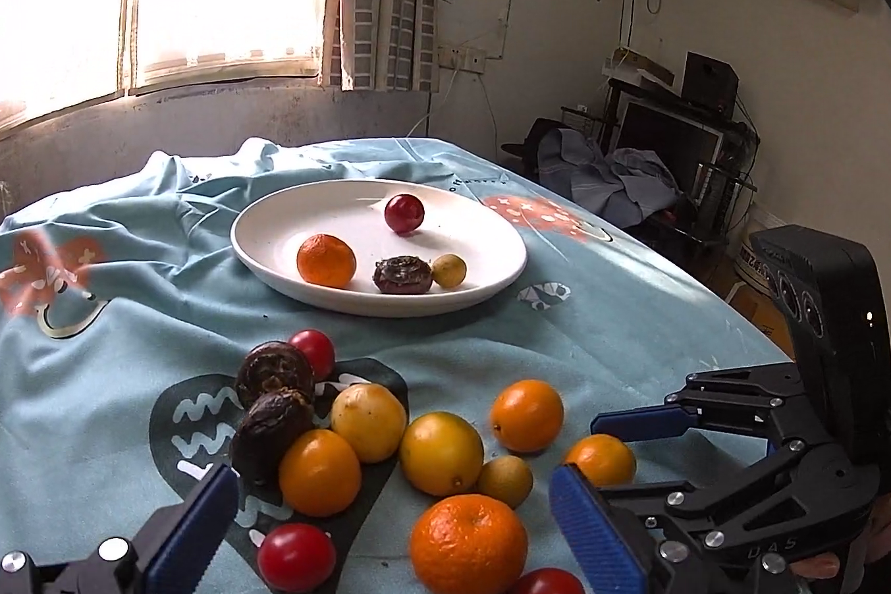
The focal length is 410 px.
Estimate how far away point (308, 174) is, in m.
0.456
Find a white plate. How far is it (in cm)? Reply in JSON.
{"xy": [346, 209], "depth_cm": 42.4}
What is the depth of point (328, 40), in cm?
80.3
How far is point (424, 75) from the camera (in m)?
0.923
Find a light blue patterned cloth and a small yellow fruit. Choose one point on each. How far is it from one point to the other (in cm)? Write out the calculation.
Light blue patterned cloth: at (57, 396), depth ≈ 19.1 cm
Small yellow fruit: at (368, 414), depth ≈ 18.2 cm
Gap across the image ≈ 20.2 cm
Depth gap = 19.1 − 18.2 = 0.9 cm
Straight-line distance = √(gap across the image² + depth gap²) = √(20.2² + 0.9²) = 20.2 cm
